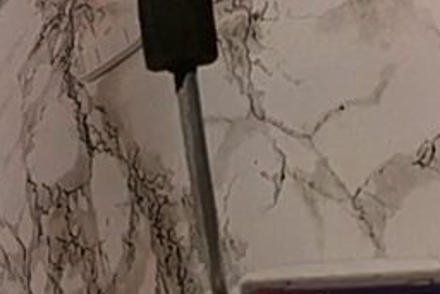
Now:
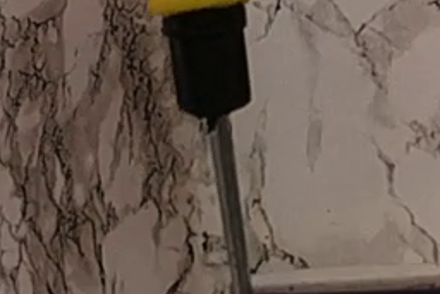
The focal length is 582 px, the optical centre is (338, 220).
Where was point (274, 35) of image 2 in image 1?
[282, 203]
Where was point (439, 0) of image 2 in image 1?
[421, 160]
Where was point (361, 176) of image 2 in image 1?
out of view
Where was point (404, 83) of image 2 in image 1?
[398, 241]
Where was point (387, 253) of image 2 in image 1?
out of view
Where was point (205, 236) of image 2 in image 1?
out of view
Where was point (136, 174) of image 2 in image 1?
out of view
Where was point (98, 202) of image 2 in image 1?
out of view
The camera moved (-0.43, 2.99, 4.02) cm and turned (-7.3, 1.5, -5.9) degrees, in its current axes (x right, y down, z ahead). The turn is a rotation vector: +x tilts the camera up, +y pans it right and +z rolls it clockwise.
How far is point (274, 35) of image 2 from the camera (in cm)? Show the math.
In image 1: (282, 203)
Lens distortion: too large to triangulate
Estimated depth ≈ 22.8 cm
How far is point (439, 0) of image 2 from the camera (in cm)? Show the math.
In image 1: (421, 160)
Lens distortion: too large to triangulate
Estimated depth ≈ 21.6 cm
